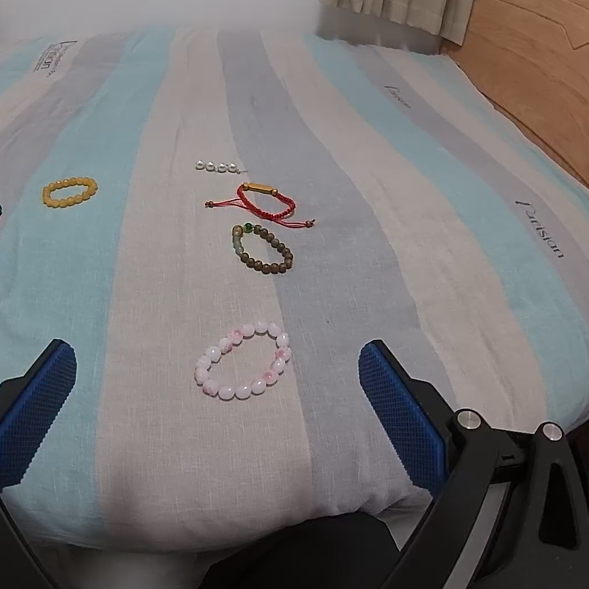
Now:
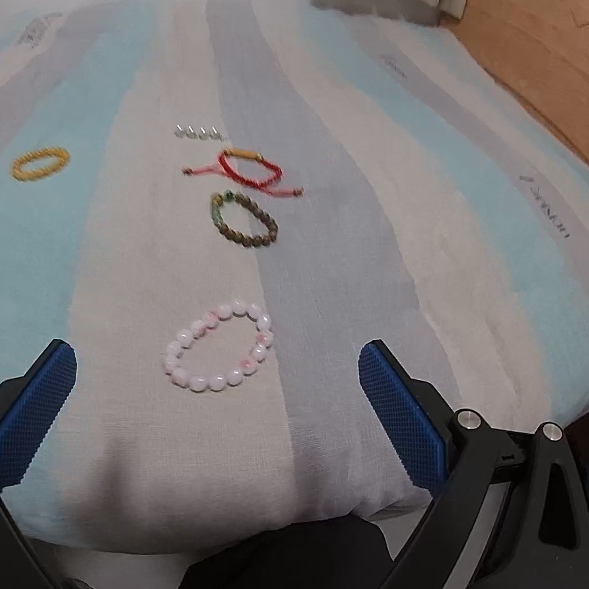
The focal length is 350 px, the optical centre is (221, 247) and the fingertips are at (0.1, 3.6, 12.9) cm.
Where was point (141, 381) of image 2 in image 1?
[174, 391]
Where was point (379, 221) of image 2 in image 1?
[384, 249]
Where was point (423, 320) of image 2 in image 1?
[424, 338]
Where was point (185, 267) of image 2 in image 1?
[211, 291]
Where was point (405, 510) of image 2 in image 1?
[409, 510]
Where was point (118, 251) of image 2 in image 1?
[149, 276]
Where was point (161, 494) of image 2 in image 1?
[192, 493]
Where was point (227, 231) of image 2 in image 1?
[247, 259]
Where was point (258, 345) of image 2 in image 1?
[278, 359]
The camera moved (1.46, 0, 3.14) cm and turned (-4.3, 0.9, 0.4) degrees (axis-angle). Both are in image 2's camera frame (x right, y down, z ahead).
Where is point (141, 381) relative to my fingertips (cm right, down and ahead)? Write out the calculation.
Match in image 1: (174, 391)
Lens distortion: too large to triangulate
Depth ≈ 21.0 cm
Right of the camera ≈ -5.2 cm
Down from the camera ≈ 8.6 cm
Offset = (right, down, depth) - fingertips = (-5.2, 8.6, 21.0) - (0.1, 3.6, 12.9) = (-5.3, 5.0, 8.1) cm
Between the fingers? no
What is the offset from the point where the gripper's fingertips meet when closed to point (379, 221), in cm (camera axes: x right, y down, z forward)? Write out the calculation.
Match in image 1: (384, 249)
Lens distortion: too large to triangulate
Depth ≈ 32.5 cm
Right of the camera ≈ 15.9 cm
Down from the camera ≈ -2.7 cm
Offset = (right, down, depth) - fingertips = (15.9, -2.7, 32.5) - (0.1, 3.6, 12.9) = (15.8, -6.3, 19.6) cm
Between the fingers? no
